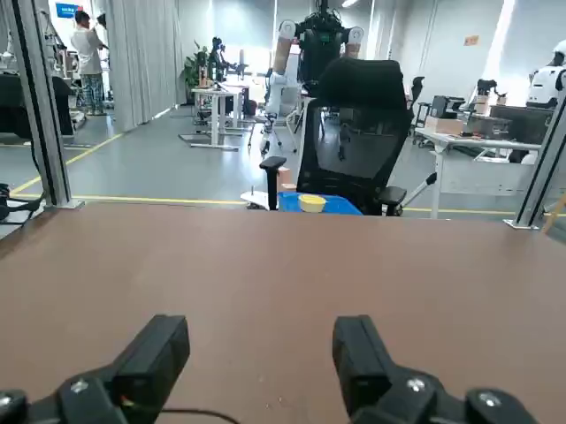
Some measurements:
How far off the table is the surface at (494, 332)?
Around 0.0 inches

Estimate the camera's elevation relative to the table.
Around 13.0 inches

